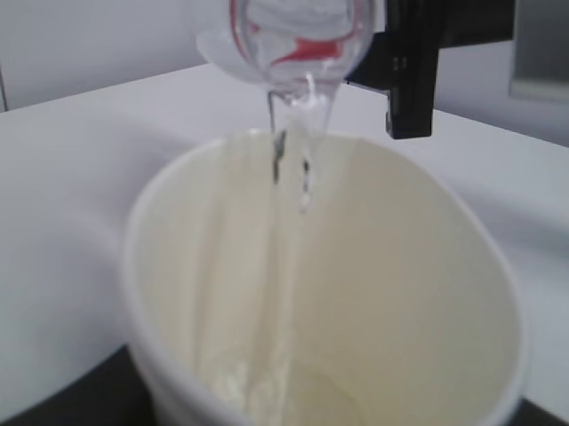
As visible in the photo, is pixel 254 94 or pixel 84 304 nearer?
pixel 84 304

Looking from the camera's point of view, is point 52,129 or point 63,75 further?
point 63,75

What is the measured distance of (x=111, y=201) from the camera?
29.0 cm

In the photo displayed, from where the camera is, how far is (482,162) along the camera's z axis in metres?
0.45

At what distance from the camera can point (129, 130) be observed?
0.39 metres

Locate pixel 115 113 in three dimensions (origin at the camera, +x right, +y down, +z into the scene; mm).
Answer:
(-160, -81, 415)

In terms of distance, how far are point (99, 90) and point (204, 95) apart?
0.11 meters

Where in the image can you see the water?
[289,169]

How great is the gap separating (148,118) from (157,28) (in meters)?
0.19

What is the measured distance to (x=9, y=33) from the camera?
1.236ft

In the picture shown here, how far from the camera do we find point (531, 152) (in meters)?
0.50

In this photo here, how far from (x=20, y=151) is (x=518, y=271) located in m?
0.36

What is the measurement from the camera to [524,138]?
1.792 feet

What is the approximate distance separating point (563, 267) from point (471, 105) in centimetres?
35.3

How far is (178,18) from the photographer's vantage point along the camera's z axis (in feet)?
1.91

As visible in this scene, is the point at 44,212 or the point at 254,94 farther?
the point at 254,94

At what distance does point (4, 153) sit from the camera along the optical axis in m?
0.32

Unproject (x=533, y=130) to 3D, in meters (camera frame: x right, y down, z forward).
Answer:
(0.325, -0.088, 0.575)
